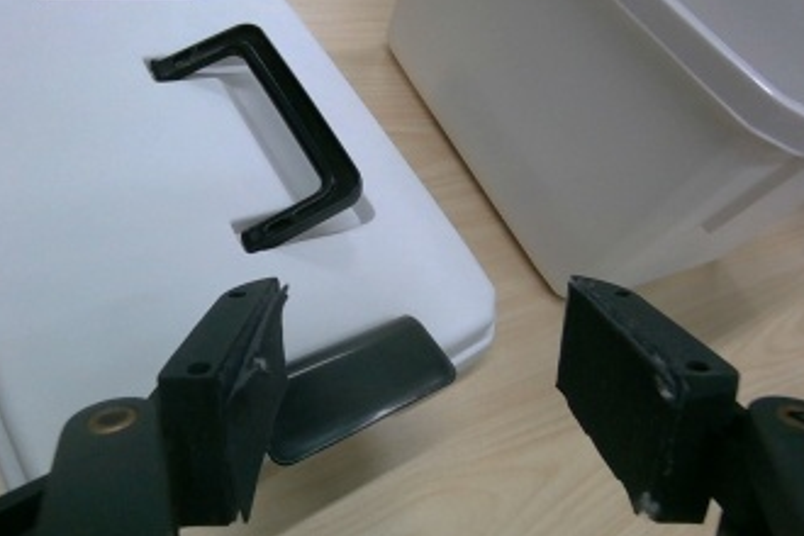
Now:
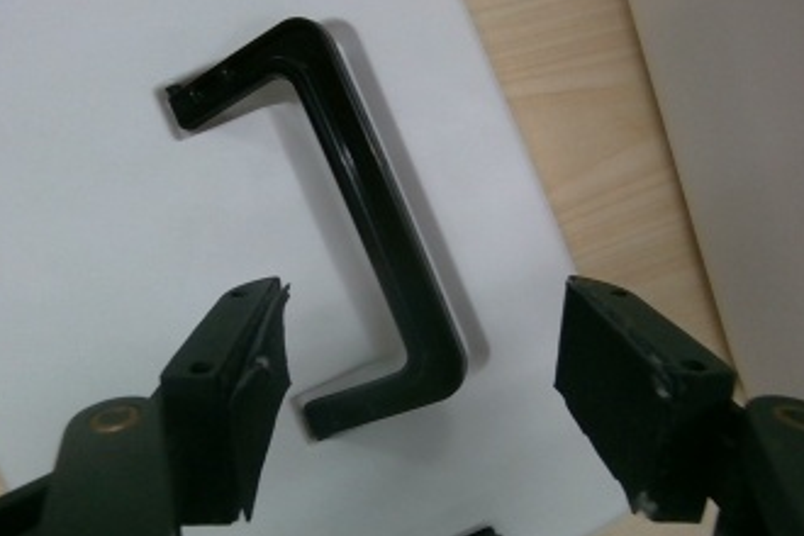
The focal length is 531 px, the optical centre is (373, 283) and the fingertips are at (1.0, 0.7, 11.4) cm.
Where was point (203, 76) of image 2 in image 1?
[179, 53]
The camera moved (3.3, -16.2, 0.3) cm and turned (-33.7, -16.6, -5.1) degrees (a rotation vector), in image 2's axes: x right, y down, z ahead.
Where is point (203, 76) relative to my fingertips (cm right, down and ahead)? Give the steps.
Match in image 1: (179, 53)
Lens distortion: small
Without the rotation = (179, 53) rotated by (33.7, 16.6, 5.1) degrees = (328, -508)
Shift in y = -508 - 76 = -584 px
Pixels from centre = -508 - 283 = -791 px
Depth = (focal length × move down - pixels from centre × move ahead) / shift = (531 × (-16.2) - (-791) × 0.3) / (-584) = (-8602.2 - (-237.3)) / (-584) = -8364.9 / (-584) = 14.3 cm
Right of the camera = (x - centre x) × depth / focal length = (203 - 373) × 14.3 / 531 = -4.6 cm
Down from the camera = (y - centre y) × depth / focal length = (76 - 283) × 14.3 / 531 = -5.6 cm
From the fingertips = (right, down, depth) - fingertips = (-4.6, -5.6, 14.3) - (1.0, 0.7, 11.4) = (-5.6, -6.3, 2.9) cm
Between the fingers? no
